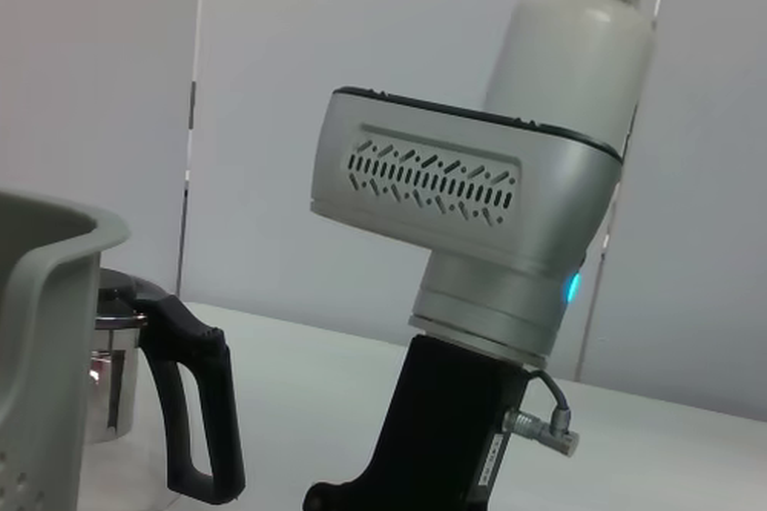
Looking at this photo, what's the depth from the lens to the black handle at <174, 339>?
46.5 centimetres
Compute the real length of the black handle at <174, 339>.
10.9 centimetres
